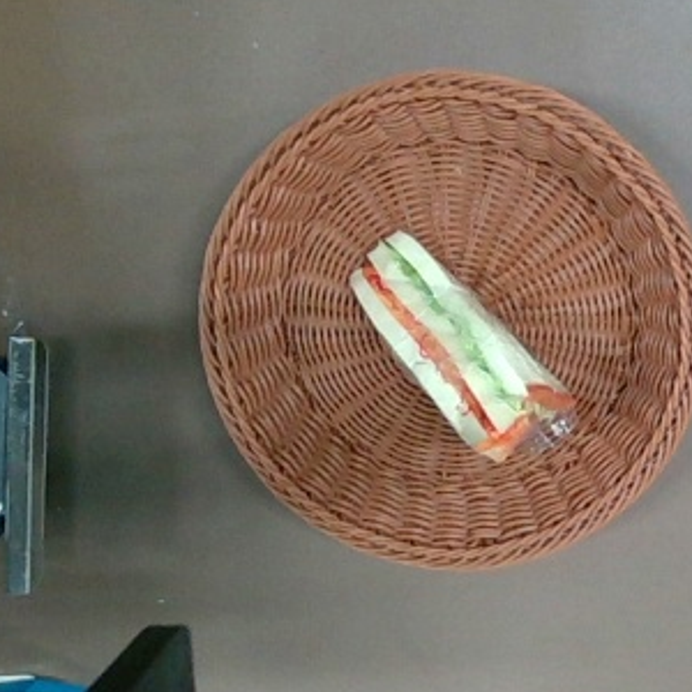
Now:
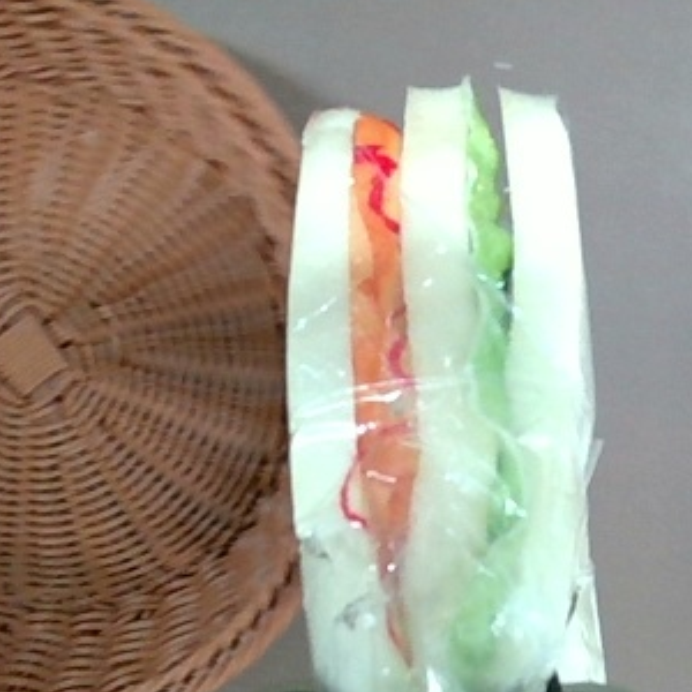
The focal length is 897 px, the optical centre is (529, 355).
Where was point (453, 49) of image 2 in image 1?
[673, 40]
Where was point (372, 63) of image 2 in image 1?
[622, 65]
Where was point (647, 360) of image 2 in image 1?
out of view
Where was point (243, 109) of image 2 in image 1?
[584, 123]
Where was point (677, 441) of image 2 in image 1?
out of view
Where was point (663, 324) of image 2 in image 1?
out of view
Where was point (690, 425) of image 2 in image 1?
out of view
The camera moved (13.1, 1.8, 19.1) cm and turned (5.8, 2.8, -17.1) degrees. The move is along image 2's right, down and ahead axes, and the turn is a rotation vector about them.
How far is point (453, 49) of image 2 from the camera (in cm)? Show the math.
In image 1: (673, 40)
Lens distortion: small
With the camera's turn undone = (673, 40) rotated by (-5.8, -2.8, 17.1) degrees = (696, 187)
Parallax in x = 696 - 453 = 243 px
Pixels from centre = 696 - 529 = 167 px
Depth = (focal length * move right - pixels from centre * move ahead) / parallax = (897 * 13.1 - 167 * 19.1) / 243 = (11750.7 - 3189.7) / 243 = 8561 / 243 = 35.2 cm
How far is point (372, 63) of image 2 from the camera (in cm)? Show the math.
In image 1: (622, 65)
Lens distortion: small
With the camera's turn undone = (622, 65) rotated by (-5.8, -2.8, 17.1) degrees = (642, 195)
Parallax in x = 642 - 372 = 270 px
Pixels from centre = 642 - 529 = 113 px
Depth = (focal length * move right - pixels from centre * move ahead) / parallax = (897 * 13.1 - 113 * 19.1) / 270 = (11750.7 - 2158.3) / 270 = 9592.4 / 270 = 35.5 cm
